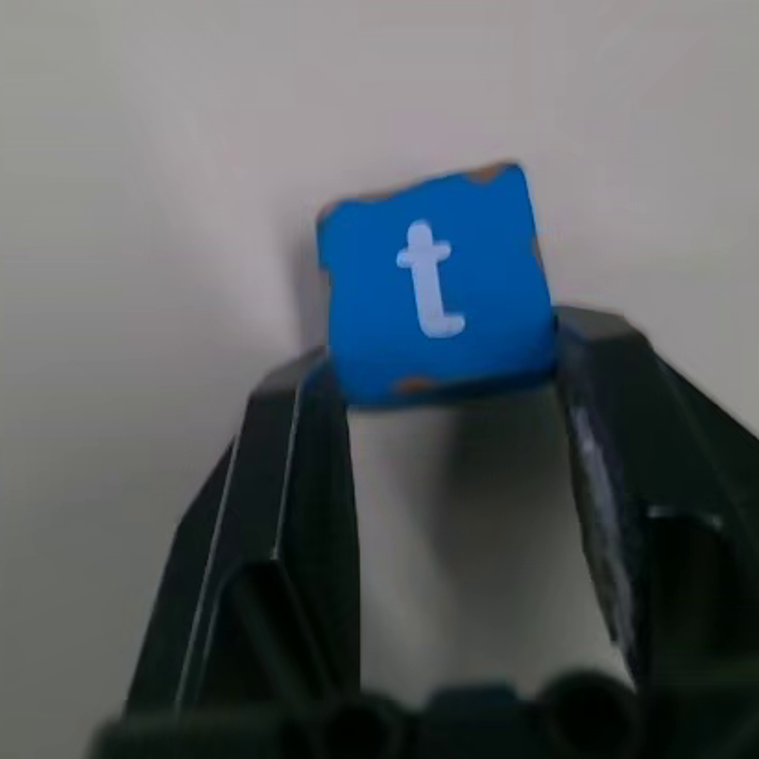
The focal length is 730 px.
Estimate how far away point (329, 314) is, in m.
0.105
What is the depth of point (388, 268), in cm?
10.4
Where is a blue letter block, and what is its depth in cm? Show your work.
Position in the image: (434, 268)
Edge pixels: (330, 313), (541, 268)
Span in pixels = sqrt((541 - 330)**2 + (313 - 268)**2) = 216 px
Real span ~ 3.0 cm
Depth = focal length * real span / span in pixels = 730 * 3.0 / 216 = 10.1 cm
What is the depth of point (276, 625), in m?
0.066
